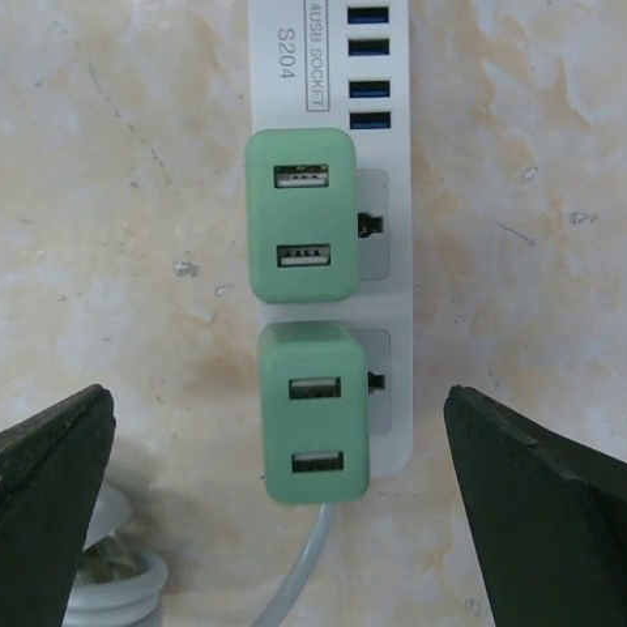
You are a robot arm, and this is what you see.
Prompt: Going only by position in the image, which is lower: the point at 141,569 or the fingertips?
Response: the point at 141,569

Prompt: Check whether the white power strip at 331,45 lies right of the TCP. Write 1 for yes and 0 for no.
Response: 1

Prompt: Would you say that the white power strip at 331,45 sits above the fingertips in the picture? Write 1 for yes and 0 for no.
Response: 1

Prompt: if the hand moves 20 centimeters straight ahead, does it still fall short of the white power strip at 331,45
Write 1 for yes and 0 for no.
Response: 0

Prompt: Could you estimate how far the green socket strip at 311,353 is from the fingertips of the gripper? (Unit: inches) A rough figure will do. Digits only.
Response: 1

